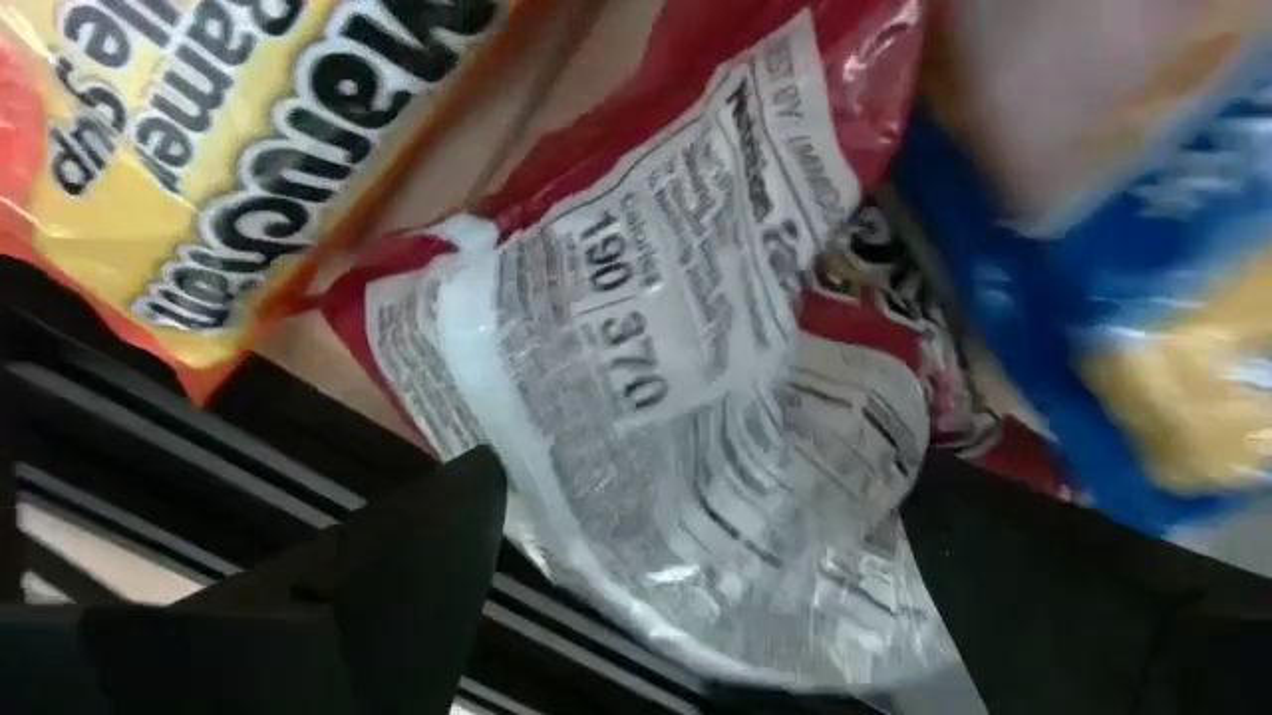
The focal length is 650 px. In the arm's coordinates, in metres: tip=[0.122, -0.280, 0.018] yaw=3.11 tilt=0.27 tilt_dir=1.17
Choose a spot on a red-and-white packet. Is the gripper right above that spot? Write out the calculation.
Red-and-white packet: pixel (674, 378)
Where the gripper would land: (701, 474)
Gap right in the picture ~ -0.004 m
Gap up in the picture ~ 0.031 m
Picture right, in the arm's axes = (cos(yaw), sin(yaw)) = (cos(3.11), sin(3.11)) = (-1.000, 0.032)
Picture up, in the arm's axes = (-sin(yaw), cos(yaw)) = (-0.032, -1.000)
Move = gap right * picture right + gap up * picture up = -0.004 * (-1.000, 0.032) + 0.031 * (-0.032, -1.000) = (0.003, -0.031) m
Target = tip + move = (0.122, -0.280) + (0.003, -0.031) = (0.125, -0.311) m
Distance to move = sqrt(0.003**2 + (-0.031)**2) = 0.031 m
Lined up (within 0.02 m)? 0.031 >= 0.02, so no
